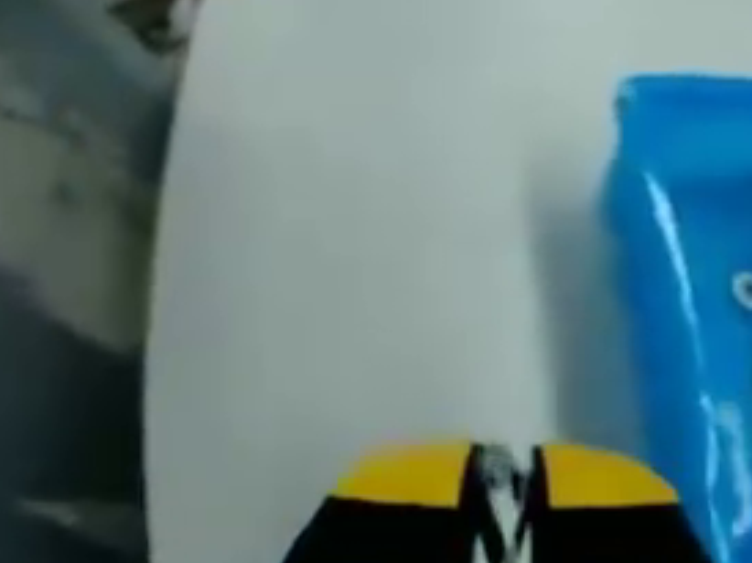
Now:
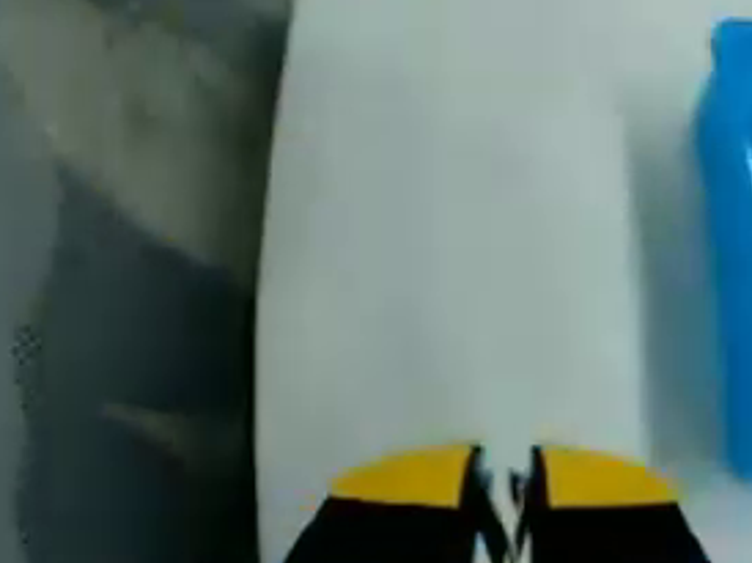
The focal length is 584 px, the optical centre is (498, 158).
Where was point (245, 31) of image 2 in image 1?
[125, 101]
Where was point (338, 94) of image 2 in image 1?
[218, 170]
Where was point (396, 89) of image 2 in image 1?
[279, 163]
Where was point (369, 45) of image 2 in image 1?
[252, 115]
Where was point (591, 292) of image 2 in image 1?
[494, 384]
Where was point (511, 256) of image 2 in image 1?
[404, 348]
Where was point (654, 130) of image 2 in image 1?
[561, 192]
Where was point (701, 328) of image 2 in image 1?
[621, 415]
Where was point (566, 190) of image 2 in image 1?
[463, 272]
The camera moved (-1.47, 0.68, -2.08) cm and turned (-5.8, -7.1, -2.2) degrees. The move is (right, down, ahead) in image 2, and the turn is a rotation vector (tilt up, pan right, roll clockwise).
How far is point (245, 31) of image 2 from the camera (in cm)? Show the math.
In image 1: (125, 101)
Lens distortion: too large to triangulate
Depth by eye ≈ 25.6 cm
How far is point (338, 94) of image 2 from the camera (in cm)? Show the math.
In image 1: (218, 170)
Lens distortion: too large to triangulate
Depth by eye ≈ 25.0 cm
